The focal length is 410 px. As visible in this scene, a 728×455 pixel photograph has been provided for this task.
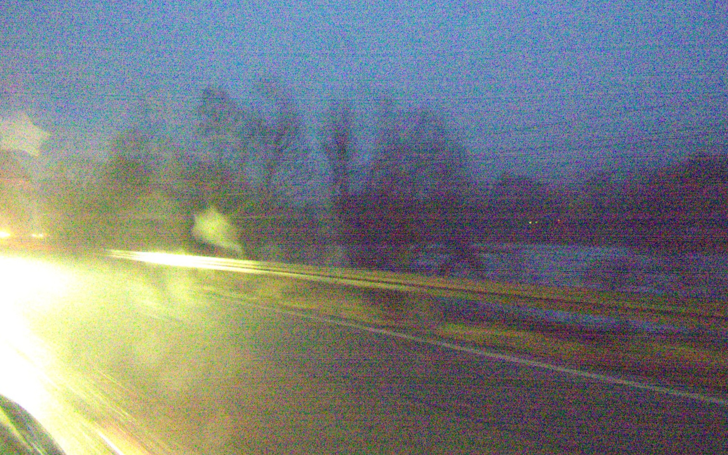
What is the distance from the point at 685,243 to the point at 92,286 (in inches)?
1315

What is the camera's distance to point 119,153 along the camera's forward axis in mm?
73362

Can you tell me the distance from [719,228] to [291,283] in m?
28.1

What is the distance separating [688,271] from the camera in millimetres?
30417

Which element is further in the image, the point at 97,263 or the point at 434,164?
the point at 434,164

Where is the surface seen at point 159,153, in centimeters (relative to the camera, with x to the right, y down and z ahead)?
(-3796, -1339, 7459)

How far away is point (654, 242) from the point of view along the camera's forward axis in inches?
1181

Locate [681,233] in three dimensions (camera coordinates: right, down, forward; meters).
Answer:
(21.20, 0.35, 28.05)

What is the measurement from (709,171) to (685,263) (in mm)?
6511

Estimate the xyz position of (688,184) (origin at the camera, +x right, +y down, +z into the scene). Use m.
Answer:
(20.94, -2.70, 27.09)

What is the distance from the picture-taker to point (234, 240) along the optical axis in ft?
158

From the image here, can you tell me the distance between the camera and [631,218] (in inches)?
1228

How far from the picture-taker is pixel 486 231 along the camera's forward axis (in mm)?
45914

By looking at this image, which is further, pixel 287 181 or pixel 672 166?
pixel 287 181

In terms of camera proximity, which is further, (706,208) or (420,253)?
(420,253)

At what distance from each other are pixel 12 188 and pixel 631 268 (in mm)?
96693

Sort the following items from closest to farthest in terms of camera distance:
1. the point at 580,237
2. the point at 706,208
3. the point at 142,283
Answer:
1. the point at 142,283
2. the point at 580,237
3. the point at 706,208

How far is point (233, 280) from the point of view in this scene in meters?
11.0

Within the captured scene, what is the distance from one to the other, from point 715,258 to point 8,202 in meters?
100

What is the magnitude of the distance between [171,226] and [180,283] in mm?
63383

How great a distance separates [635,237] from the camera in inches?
1256

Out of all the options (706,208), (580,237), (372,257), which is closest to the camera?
(580,237)

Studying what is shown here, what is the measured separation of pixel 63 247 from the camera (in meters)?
18.3
